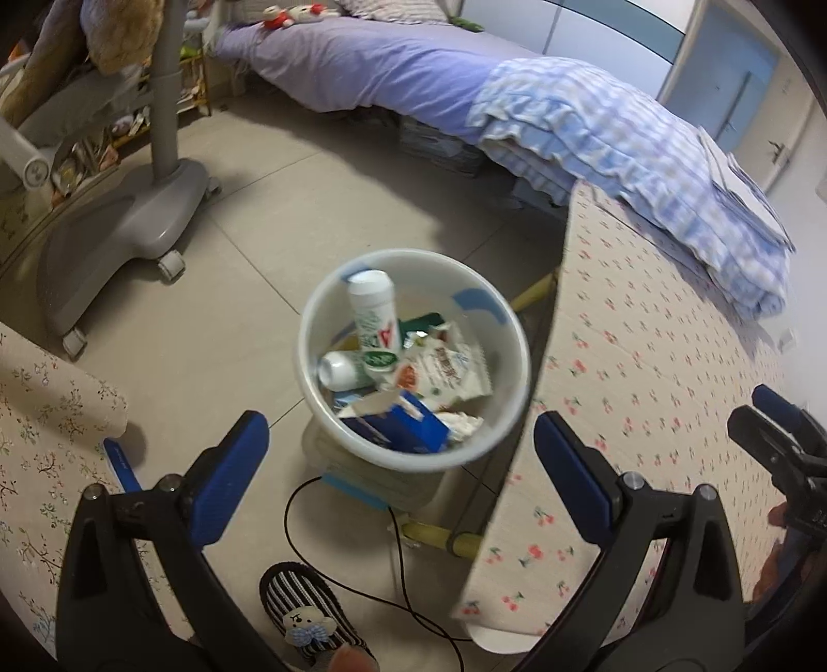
approx. length of the white bottle seen at [371, 292] = 3.6 in
the white bin seen at [432, 283] distance from the grey wheeled stand seen at [139, 220] = 26.7 in
gripper opening for the white bottle seen at [371, 292] = 1.4 in
